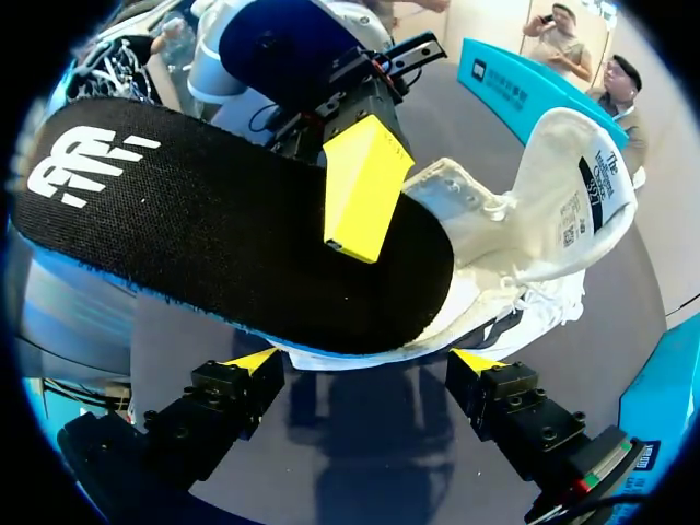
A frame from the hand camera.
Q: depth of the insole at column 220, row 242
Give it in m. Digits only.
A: 0.051
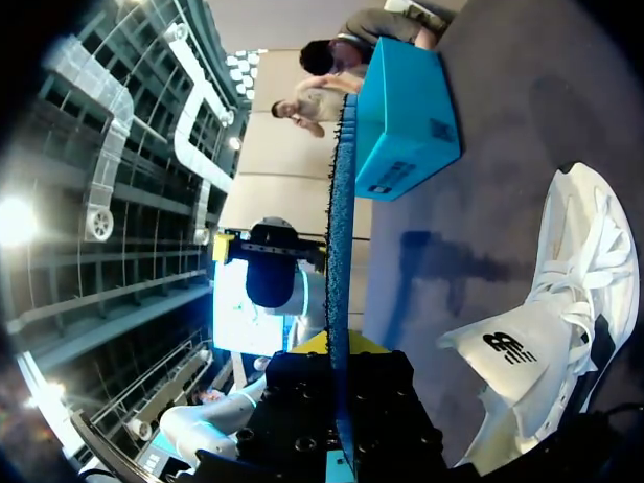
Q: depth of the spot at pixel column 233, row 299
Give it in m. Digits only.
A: 1.710
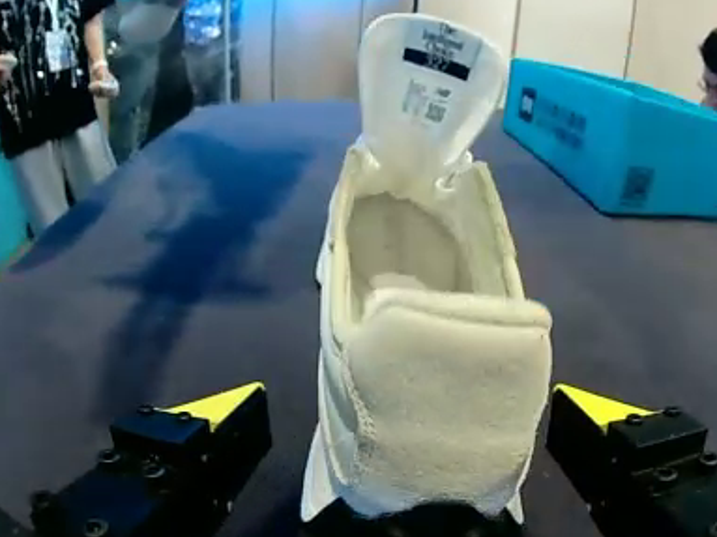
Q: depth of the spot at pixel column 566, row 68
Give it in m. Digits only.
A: 0.595
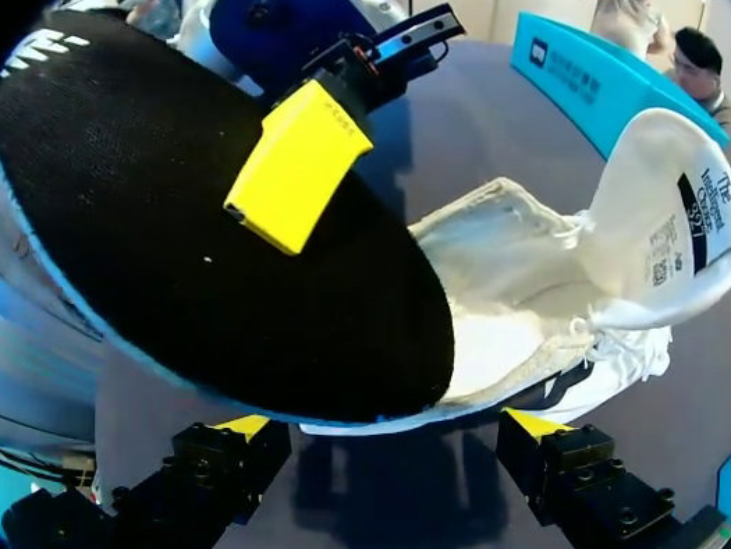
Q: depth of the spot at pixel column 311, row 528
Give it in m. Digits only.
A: 0.133
